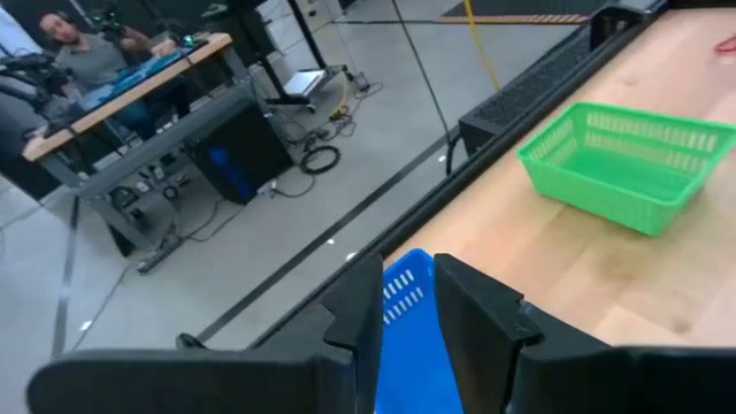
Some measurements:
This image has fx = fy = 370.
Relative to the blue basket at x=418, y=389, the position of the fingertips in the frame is higher.
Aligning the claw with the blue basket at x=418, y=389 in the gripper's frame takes 3 centimeters to the right and 19 centimeters down.
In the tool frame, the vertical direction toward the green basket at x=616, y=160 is down.
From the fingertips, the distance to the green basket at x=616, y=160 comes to 40 centimeters.
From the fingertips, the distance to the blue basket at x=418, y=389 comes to 24 centimeters.
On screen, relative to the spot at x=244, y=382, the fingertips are higher.
